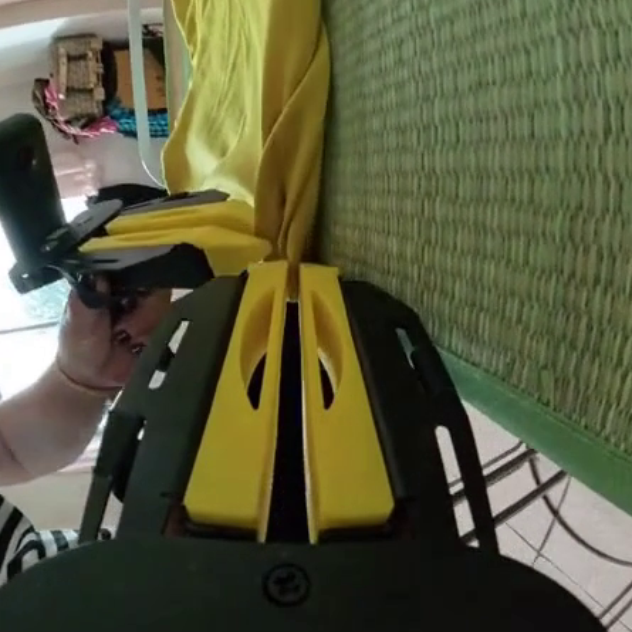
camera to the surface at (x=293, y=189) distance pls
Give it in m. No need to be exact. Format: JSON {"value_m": 0.18}
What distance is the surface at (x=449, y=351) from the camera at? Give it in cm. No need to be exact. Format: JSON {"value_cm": 13}
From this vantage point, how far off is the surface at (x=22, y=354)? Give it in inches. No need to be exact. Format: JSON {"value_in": 113}
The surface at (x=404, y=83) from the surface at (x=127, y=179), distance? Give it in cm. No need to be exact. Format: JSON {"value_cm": 292}
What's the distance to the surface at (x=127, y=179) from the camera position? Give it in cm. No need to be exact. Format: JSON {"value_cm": 255}
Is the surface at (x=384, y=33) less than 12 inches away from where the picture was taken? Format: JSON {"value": true}
